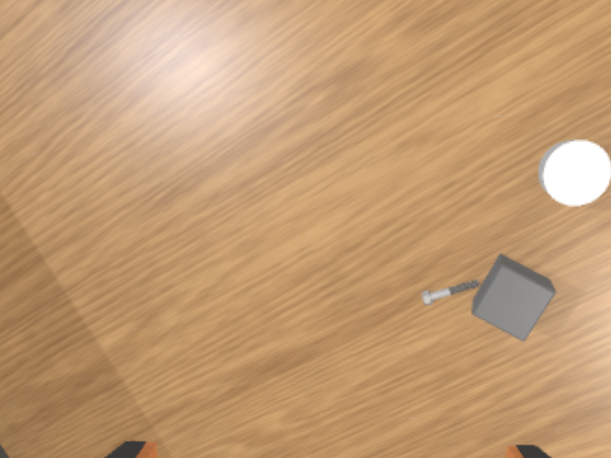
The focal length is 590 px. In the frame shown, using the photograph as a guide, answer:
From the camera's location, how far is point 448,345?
1.369 feet

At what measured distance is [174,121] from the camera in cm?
45.3

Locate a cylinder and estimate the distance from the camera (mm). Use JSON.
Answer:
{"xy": [574, 172], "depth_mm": 345}

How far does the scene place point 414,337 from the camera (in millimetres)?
424

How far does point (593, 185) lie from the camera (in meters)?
0.343

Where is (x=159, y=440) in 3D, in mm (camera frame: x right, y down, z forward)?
(-127, 185, 502)

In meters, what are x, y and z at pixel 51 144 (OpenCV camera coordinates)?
(-0.197, -0.063, 0.486)

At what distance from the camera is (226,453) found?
485 millimetres

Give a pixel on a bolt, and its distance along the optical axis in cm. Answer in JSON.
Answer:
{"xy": [448, 291], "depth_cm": 40.4}

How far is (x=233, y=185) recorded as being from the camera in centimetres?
44.7

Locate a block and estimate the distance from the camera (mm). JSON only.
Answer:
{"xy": [513, 296], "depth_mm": 362}

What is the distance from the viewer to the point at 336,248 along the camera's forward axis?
1.415 feet

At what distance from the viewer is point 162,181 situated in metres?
0.463
